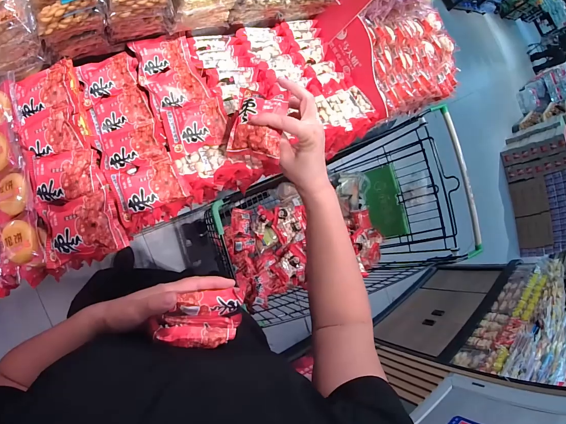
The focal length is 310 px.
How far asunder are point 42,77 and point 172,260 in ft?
3.937

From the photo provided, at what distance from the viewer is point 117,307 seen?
300mm

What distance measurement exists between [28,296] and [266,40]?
4.882 feet

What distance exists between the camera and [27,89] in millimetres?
279

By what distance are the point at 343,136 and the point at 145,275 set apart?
1.205 metres

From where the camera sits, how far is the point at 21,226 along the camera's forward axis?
28.0 centimetres

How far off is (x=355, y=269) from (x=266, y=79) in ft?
1.136

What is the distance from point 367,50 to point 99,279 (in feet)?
4.784

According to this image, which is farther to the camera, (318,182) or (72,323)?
(318,182)

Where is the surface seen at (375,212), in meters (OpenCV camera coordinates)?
(0.355, 0.009, 1.164)

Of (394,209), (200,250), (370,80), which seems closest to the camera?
(370,80)

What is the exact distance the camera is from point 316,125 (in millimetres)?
390

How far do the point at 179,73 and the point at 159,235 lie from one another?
3.508 ft

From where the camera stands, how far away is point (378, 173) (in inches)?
44.33

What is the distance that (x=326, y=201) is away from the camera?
1.369ft

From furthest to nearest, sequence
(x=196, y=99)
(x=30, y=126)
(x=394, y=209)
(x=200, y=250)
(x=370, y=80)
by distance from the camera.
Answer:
(x=200, y=250) > (x=394, y=209) > (x=370, y=80) > (x=196, y=99) > (x=30, y=126)

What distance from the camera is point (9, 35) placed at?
20.1 cm

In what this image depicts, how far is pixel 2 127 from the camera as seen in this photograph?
25.6 cm

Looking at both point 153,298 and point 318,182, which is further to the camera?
point 318,182

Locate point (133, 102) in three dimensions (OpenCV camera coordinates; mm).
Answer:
(-215, -160, 398)

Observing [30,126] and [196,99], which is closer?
[30,126]

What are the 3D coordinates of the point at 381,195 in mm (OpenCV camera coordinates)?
(372, -55, 1138)

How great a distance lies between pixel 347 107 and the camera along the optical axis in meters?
0.566
